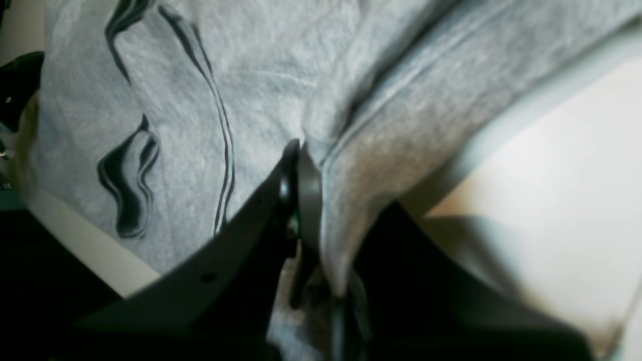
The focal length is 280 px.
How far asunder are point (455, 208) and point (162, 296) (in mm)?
94

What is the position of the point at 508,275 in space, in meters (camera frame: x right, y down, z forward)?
(0.069, 0.035, 0.101)

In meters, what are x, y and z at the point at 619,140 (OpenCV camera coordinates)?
(0.093, -0.013, 0.084)

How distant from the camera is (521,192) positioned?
98 mm

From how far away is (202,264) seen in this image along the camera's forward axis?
6.2 cm

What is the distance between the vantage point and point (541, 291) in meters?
0.10

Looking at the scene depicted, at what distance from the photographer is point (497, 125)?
0.303 ft

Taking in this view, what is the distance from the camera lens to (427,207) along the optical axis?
10.4cm

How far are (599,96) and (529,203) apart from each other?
0.04 meters

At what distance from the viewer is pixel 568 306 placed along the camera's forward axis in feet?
0.30

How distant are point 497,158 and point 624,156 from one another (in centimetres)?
3.5

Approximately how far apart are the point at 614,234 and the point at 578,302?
0.083 ft

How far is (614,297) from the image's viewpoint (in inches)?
3.43

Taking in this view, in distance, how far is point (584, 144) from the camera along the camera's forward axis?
0.09 meters

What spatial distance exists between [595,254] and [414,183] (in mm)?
62

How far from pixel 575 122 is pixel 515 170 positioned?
0.02 metres

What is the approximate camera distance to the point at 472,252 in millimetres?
106

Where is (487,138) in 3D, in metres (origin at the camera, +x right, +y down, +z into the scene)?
(0.057, -0.015, 0.094)
